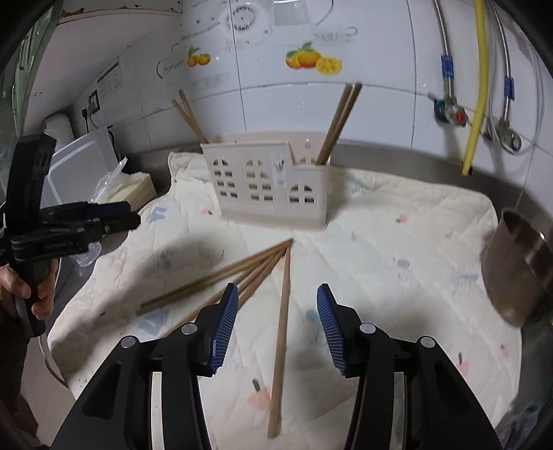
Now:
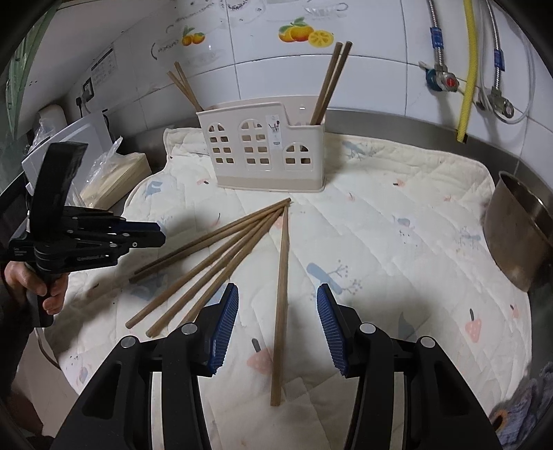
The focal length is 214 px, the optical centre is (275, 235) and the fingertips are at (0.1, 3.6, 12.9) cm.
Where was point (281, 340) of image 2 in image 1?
[279, 380]
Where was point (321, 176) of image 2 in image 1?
[325, 214]
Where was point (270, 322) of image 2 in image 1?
[270, 364]
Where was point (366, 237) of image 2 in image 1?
[365, 281]
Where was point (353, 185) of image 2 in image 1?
[356, 222]
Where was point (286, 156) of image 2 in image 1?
[290, 195]
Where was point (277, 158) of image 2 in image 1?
[281, 196]
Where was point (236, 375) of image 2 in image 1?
[237, 410]
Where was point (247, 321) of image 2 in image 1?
[249, 362]
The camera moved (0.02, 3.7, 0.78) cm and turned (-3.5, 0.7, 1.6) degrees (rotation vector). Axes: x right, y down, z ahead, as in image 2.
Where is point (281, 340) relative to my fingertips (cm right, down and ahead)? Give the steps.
Match in image 1: (279, 380)
Lens distortion: too large to triangulate
Depth by eye ≈ 16.5 cm
Right of the camera ≈ 0.5 cm
Down from the camera ≈ 8.9 cm
From the fingertips = (right, down, depth) - fingertips = (0.5, 8.9, 16.5) - (0.1, 3.6, 12.9) = (0.4, 5.3, 3.6) cm
Between the fingers? no
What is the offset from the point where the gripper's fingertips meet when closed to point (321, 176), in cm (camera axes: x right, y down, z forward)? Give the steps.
Match in image 1: (325, 214)
Lens distortion: too large to triangulate
Depth by eye ≈ 31.3 cm
Right of the camera ≈ 7.1 cm
Down from the camera ≈ -9.1 cm
From the fingertips = (right, down, depth) - fingertips = (7.1, -9.1, 31.3) - (0.1, 3.6, 12.9) = (7.0, -12.7, 18.4) cm
Between the fingers? no
